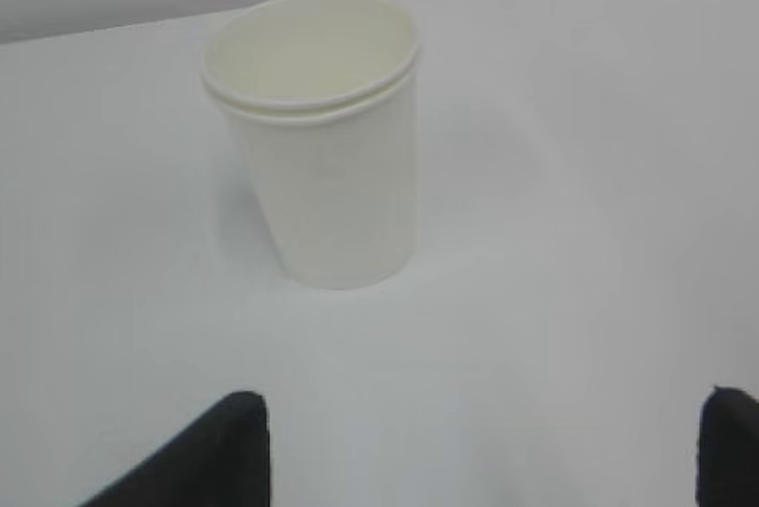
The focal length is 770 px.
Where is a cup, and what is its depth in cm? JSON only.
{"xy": [308, 74], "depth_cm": 27.9}
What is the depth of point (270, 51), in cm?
26.9
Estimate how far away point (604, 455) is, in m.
0.234
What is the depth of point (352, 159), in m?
0.244
